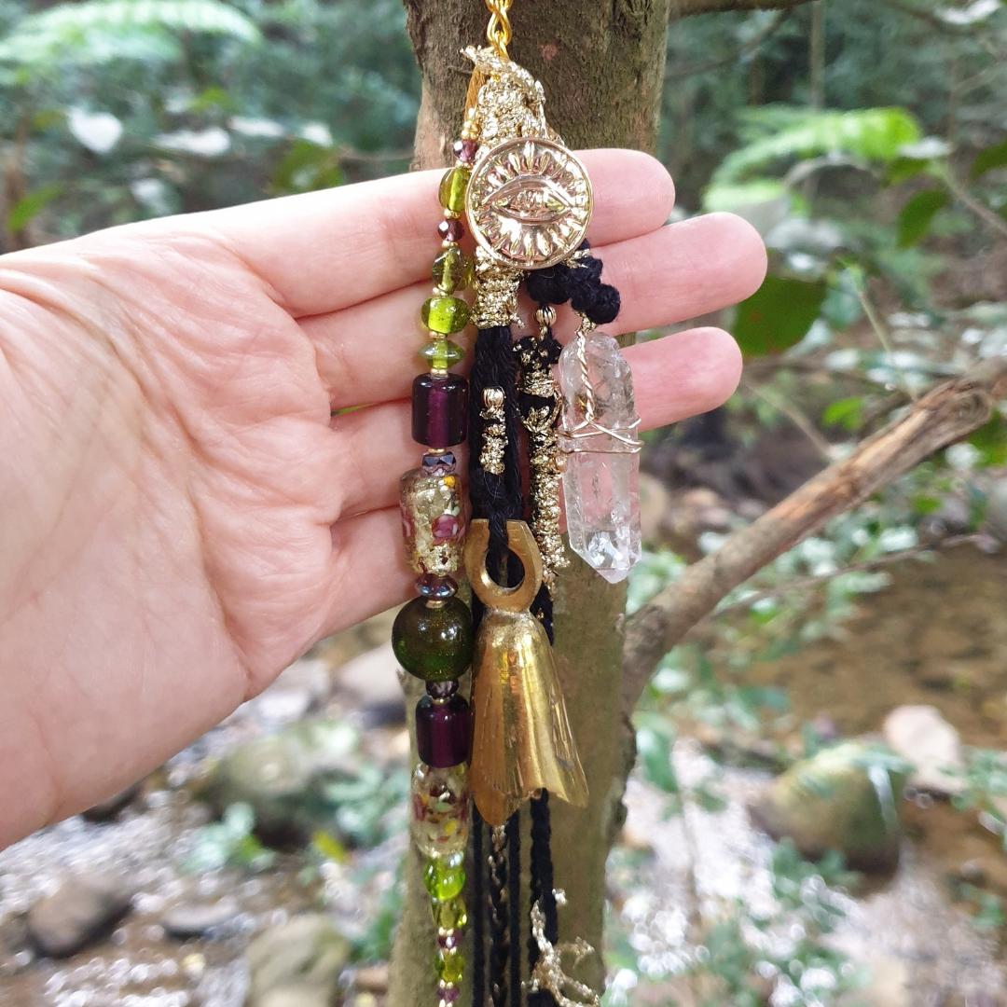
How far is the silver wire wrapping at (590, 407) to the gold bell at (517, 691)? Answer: About 49 millimeters.
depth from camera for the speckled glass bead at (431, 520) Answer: About 192 millimeters.
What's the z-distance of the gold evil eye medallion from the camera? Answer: About 184 millimeters.
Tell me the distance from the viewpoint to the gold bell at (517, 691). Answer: About 190 millimeters.
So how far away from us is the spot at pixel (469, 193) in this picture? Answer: About 186 millimeters.
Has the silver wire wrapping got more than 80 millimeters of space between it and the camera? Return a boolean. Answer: True
